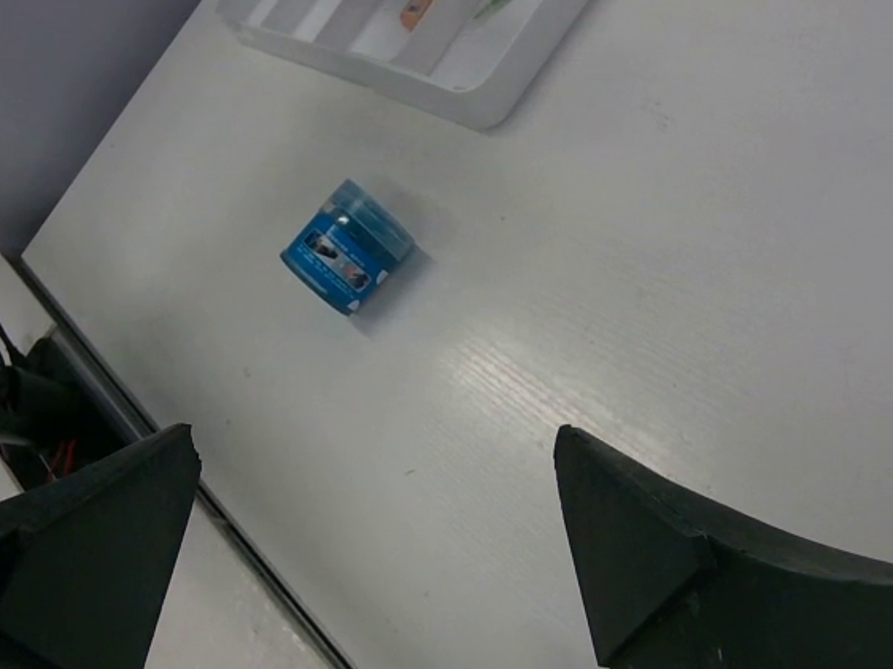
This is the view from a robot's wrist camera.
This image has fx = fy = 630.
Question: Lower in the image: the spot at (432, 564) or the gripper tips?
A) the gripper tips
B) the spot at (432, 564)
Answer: B

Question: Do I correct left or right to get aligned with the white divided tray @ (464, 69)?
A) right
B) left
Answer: A

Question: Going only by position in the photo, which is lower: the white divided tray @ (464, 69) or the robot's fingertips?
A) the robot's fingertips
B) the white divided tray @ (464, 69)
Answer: A

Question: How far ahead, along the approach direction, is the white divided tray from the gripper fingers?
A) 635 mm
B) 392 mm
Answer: B

